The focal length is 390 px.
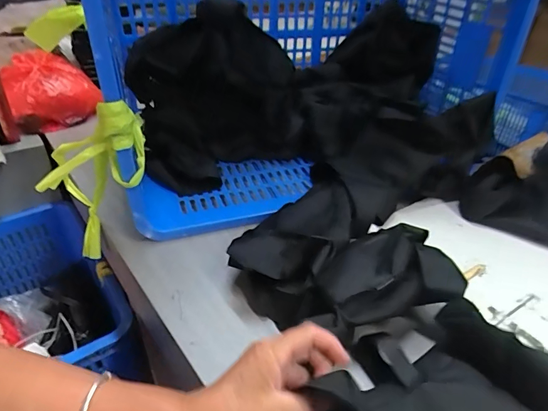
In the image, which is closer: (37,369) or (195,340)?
(37,369)

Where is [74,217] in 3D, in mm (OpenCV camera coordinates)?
(-422, 26, 852)

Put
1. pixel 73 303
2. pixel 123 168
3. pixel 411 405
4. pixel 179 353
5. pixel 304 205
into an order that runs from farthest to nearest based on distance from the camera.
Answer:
pixel 73 303, pixel 304 205, pixel 123 168, pixel 179 353, pixel 411 405

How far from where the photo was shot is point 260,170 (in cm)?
71.2

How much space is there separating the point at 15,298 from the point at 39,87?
1.508 ft

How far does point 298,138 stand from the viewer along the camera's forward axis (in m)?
0.68

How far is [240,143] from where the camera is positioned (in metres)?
0.71

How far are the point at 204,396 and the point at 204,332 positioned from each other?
133 mm

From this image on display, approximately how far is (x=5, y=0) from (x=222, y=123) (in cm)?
127.7

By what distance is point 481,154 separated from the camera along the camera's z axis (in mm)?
646

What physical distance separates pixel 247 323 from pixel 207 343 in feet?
0.17

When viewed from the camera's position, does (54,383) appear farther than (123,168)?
No

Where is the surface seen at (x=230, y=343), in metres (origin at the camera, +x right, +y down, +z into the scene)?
(-0.048, 0.154, 0.443)

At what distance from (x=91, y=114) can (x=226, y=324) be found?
63.5cm

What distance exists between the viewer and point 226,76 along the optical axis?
621 millimetres

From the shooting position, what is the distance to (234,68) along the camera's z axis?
0.62 meters

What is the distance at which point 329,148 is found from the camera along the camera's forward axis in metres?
0.69

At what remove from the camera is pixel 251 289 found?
0.49 metres

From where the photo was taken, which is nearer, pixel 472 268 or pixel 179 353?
pixel 179 353

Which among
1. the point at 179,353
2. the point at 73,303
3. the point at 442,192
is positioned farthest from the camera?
the point at 73,303

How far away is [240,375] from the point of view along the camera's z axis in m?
0.33

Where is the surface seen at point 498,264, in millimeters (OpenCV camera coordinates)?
(315, 83, 538)

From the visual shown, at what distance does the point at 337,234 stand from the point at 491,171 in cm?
34.7
